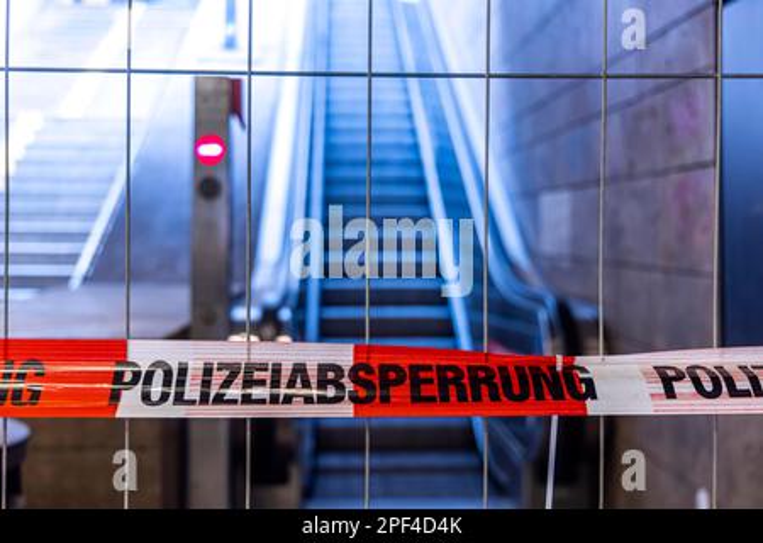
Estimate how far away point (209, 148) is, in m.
5.590
